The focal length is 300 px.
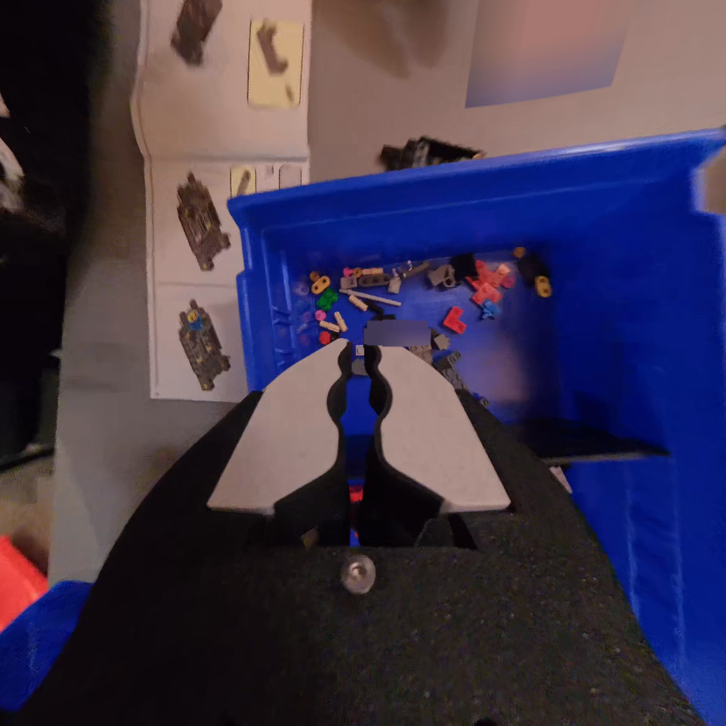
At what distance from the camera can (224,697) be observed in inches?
1.51

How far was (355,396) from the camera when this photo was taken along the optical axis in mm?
242

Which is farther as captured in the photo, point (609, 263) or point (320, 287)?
point (320, 287)

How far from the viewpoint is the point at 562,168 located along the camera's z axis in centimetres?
13.5

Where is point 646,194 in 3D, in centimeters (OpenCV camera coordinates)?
(14.4, -8.6, 15.5)

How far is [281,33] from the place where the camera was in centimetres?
22.1

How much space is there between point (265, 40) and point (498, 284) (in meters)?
0.247

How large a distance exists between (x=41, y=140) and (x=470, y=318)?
1.109 feet

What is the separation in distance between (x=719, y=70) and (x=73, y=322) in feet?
1.686

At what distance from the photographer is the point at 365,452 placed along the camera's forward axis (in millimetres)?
208

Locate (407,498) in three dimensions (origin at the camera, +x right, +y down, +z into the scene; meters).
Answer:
(0.010, 0.031, 0.070)

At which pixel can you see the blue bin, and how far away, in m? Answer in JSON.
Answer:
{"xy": [589, 314], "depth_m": 0.198}

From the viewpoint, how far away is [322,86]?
0.739 feet

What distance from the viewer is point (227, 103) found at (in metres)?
0.226

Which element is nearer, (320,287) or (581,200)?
(581,200)

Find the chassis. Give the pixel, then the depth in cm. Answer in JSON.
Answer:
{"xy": [428, 151], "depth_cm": 22.2}

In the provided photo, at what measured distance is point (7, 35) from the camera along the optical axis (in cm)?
20.6

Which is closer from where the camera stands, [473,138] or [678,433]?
[678,433]

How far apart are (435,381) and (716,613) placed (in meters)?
0.187
